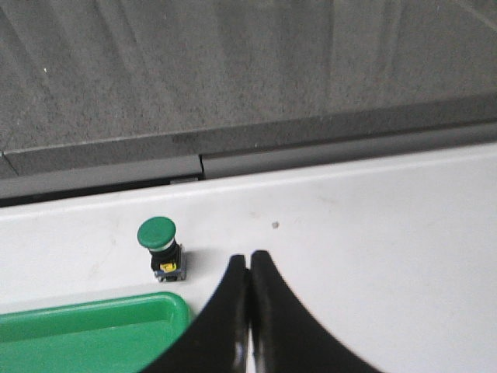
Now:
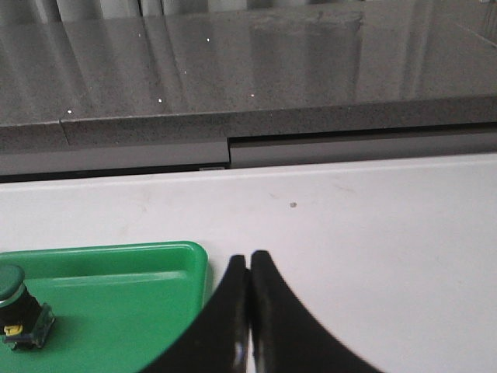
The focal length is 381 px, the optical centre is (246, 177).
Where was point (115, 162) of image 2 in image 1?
[75, 185]
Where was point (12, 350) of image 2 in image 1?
out of view
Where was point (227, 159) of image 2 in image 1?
[200, 171]
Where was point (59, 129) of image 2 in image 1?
[3, 161]
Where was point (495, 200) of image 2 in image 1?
[482, 209]
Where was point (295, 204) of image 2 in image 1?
[277, 224]
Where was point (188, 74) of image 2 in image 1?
[147, 71]
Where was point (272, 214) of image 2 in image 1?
[253, 241]
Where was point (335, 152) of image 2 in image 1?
[316, 158]
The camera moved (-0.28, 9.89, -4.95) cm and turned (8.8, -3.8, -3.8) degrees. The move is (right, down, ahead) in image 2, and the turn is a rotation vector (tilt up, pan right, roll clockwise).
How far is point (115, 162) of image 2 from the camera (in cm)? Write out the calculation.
Same point in image 1: (75, 185)
Lens distortion: small
With the camera's turn undone = (75, 185) rotated by (-8.8, 3.8, 3.8) degrees = (101, 233)
Shift in y = 233 - 162 = 71 px
Pixels from centre = 233 - 177 = 56 px
Depth = (focal length × move down - pixels from centre × move ahead) / shift = (381 × 9.89 - 56 × (-4.95)) / 71 = (3768.09 - (-277.2)) / 71 = 4045.29 / 71 = 57.0 cm
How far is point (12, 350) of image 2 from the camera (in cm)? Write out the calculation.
Same point in image 1: out of view, so can't triangulate
Depth ≈ 34.9 cm
